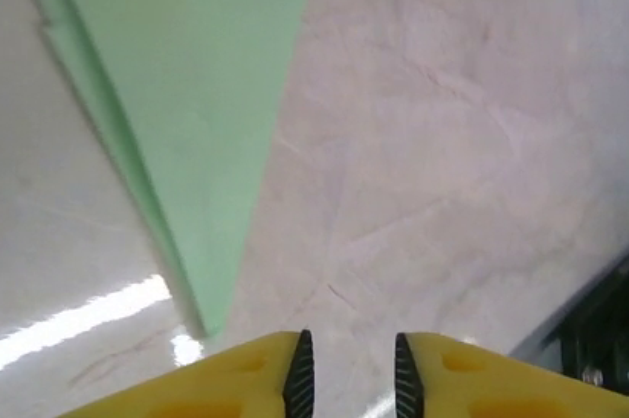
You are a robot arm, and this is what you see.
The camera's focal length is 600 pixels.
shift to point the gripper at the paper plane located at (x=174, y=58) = left: 48 mm / up: 20 mm
